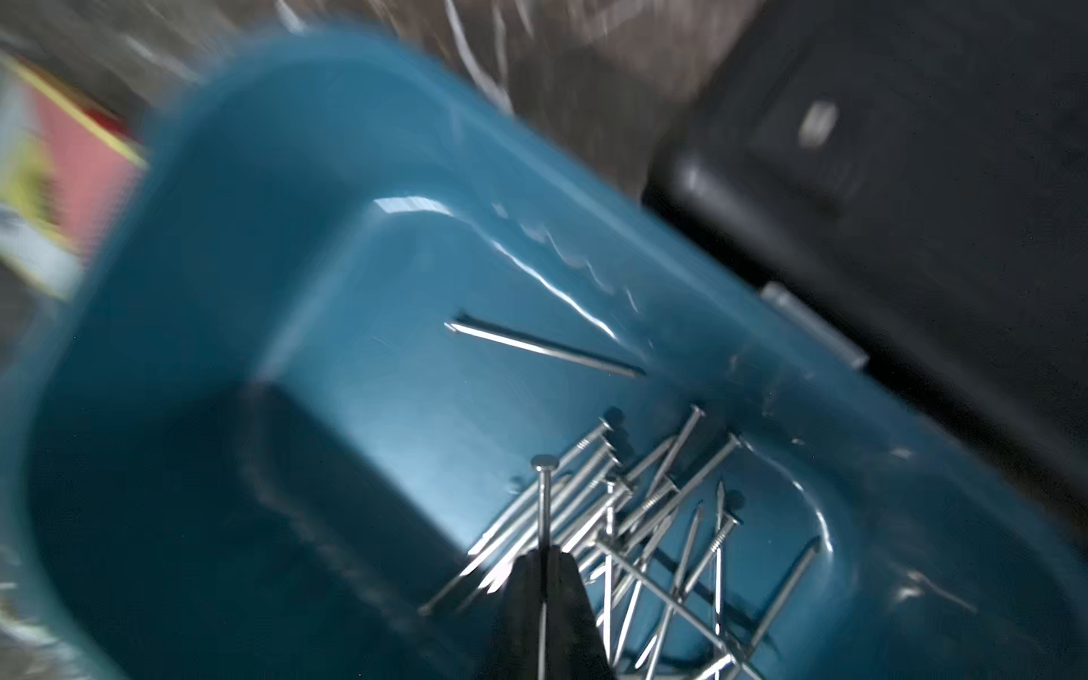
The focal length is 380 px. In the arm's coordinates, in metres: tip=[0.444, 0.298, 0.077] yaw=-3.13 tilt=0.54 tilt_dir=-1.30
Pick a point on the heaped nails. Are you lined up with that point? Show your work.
Heaped nails: at (635, 519)
Where the gripper would land: (560, 501)
Error right in the picture ≈ 0.028 m
Error up in the picture ≈ -0.004 m
Picture right, in the arm's axes = (cos(yaw), sin(yaw)) = (cos(-3.13), sin(-3.13)) = (-1.000, -0.012)
Picture up, in the arm's axes = (-sin(yaw), cos(yaw)) = (0.012, -1.000)
Move = error right × picture right + error up × picture up = 0.028 × (-1.000, -0.012) + (-0.004) × (0.012, -1.000) = (-0.028, 0.004) m
New position = tip + move = (0.444, 0.298) + (-0.028, 0.004) = (0.416, 0.302) m
Length of the move = √((-0.028)² + 0.004²) = 0.028 m
Lined up (within 0.02 m)? 0.028 ≥ 0.02, so no
